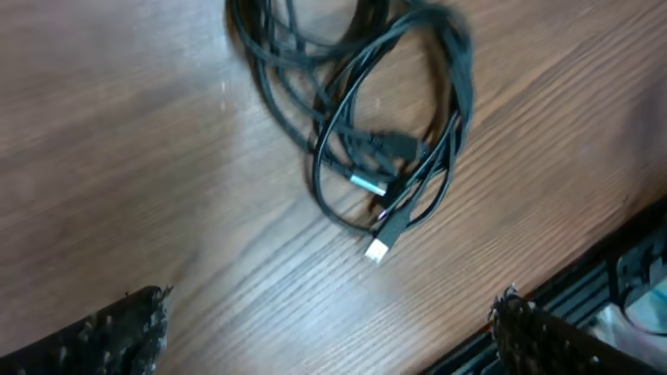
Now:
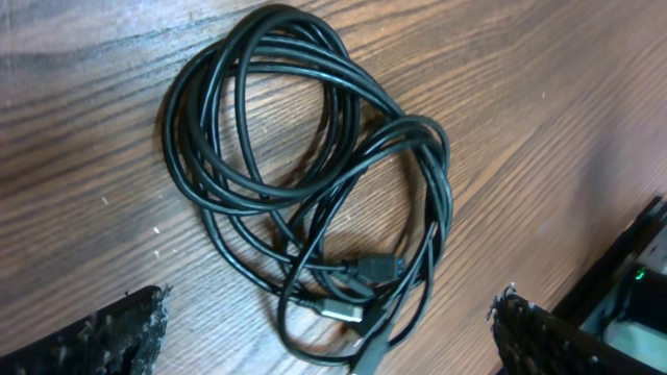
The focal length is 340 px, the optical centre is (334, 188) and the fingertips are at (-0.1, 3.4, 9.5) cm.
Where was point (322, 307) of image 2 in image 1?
[351, 173]
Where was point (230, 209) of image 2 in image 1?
[276, 57]
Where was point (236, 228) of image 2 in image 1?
[282, 85]
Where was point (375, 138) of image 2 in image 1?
[402, 14]
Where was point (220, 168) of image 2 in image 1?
[270, 14]
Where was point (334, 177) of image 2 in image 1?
[363, 43]
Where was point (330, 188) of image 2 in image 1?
[360, 54]
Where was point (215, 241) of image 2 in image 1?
[266, 98]
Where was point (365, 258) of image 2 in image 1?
[390, 133]
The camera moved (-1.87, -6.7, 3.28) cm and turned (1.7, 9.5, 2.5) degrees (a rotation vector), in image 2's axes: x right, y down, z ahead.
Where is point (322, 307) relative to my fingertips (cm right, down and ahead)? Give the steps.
Match in image 1: (351, 173)
Lens distortion: small
Corrected for the turn = (351, 173) rotated by (-1.7, -9.5, -2.5) degrees = (294, 184)
Disparity in y = 184 - 307 = -123 px
Pixels from centre = 184 - 188 = -4 px
Depth = (focal length * move down - pixels from centre * move ahead) / disparity = (340 * (-6.7) - (-4) * 3.28) / (-123) = (-2278 - (-13.12)) / (-123) = -2264.88 / (-123) = 18.4 cm
Right of the camera = (x - centre x) * depth / focal length = (322 - 334) * 18.4 / 340 = -0.6 cm
Down from the camera = (y - centre y) * depth / focal length = (307 - 188) * 18.4 / 340 = 6.4 cm
Offset = (right, down, depth) - fingertips = (-0.6, 6.4, 18.4) - (-0.1, 3.4, 9.5) = (-0.5, 3.0, 8.9) cm
Between the fingers? no
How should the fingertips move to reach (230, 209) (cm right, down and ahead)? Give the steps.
Match in image 1: (276, 57)
Lens distortion: small
Corrected for the turn = (276, 57) rotated by (-1.7, -9.5, -2.5) degrees = (211, 67)
Disparity in y = 67 - 209 = -142 px
Pixels from centre = 67 - 188 = -121 px
Depth = (focal length * move down - pixels from centre * move ahead) / disparity = (340 * (-6.7) - (-121) * 3.28) / (-142) = (-2278 - (-396.88)) / (-142) = -1881.12 / (-142) = 13.2 cm
Right of the camera = (x - centre x) * depth / focal length = (230 - 334) * 13.2 / 340 = -4.0 cm
Down from the camera = (y - centre y) * depth / focal length = (209 - 188) * 13.2 / 340 = 0.8 cm
Offset = (right, down, depth) - fingertips = (-4.0, 0.8, 13.2) - (-0.1, 3.4, 9.5) = (-3.9, -2.6, 3.7) cm
Between the fingers? no
